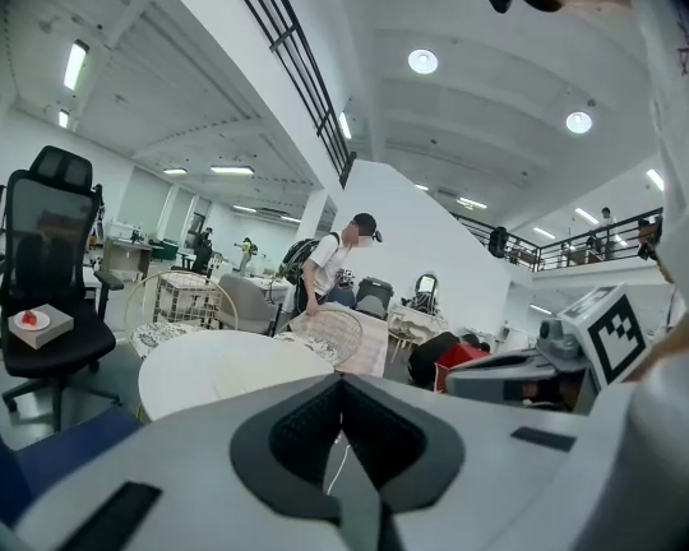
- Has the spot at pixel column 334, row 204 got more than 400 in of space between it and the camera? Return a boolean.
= false
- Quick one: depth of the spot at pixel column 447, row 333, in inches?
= 78.8
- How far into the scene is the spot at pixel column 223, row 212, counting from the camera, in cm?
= 550.1
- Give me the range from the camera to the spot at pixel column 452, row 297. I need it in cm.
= 357.6
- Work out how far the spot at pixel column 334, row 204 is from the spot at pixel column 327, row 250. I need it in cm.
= 289.4
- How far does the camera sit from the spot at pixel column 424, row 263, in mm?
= 3731
